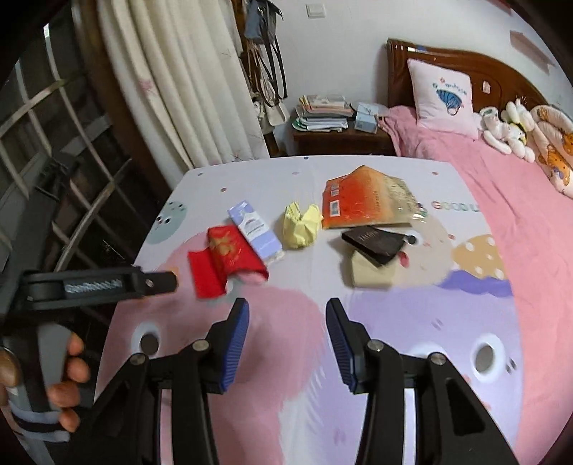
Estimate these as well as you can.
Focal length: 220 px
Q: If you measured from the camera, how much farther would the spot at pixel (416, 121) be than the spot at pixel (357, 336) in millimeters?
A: 669 mm
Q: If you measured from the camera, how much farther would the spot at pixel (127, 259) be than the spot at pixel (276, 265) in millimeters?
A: 261 mm
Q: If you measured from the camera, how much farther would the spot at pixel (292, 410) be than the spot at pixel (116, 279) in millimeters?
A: 87 mm
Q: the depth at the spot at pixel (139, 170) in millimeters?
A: 578 mm
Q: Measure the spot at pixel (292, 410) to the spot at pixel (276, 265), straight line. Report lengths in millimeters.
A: 188 mm
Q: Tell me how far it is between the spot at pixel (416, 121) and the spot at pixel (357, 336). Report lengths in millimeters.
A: 1063 mm
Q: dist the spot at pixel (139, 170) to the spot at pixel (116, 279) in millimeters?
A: 677 mm
